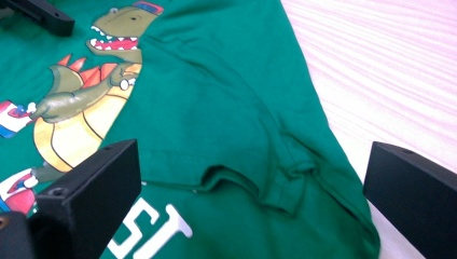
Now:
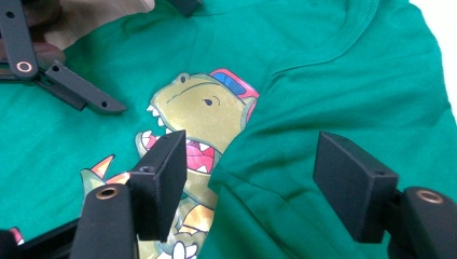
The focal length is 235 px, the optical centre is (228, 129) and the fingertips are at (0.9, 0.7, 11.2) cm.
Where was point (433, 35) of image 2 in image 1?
out of view
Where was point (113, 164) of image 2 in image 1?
[72, 57]
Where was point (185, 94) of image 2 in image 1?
[117, 18]
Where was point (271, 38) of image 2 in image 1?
out of view
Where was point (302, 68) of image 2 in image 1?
out of view
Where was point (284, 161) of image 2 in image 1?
[183, 29]
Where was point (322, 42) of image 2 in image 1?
out of view
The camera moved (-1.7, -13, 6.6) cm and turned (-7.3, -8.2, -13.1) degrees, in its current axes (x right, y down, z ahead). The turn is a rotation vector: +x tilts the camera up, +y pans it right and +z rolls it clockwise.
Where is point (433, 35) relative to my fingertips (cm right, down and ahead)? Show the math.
Match in image 1: out of view, so can't triangulate
Depth ≈ 16.0 cm
Right of the camera ≈ 14.1 cm
Down from the camera ≈ -6.5 cm
From the fingertips = (right, down, depth) − fingertips = (14.1, -6.5, 16.0) − (0.9, 0.7, 11.2) = (13.2, -7.2, 4.8) cm
Between the fingers? no
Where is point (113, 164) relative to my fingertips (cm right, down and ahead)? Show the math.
Match in image 1: (72, 57)
Lens distortion: small
Corrected for the turn = (72, 57) rotated by (7.3, 8.2, 13.1) degrees = (132, 0)
Shift in y = 0 − 164 = -164 px
Pixels from centre = 0 − 129 = -129 px
Depth = (focal length × move down − pixels from centre × move ahead) / shift = (235 × (-13) − (-129) × 6.6) / (-164) = (-3055 − (-851.4)) / (-164) = -2203.6 / (-164) = 13.4 cm
Right of the camera = (x − centre x) × depth / focal length = (113 − 228) × 13.4 / 235 = -6.6 cm
Down from the camera = (y − centre y) × depth / focal length = (164 − 129) × 13.4 / 235 = 2.0 cm
From the fingertips = (right, down, depth) − fingertips = (-6.6, 2.0, 13.4) − (0.9, 0.7, 11.2) = (-7.5, 1.3, 2.2) cm
Between the fingers? no
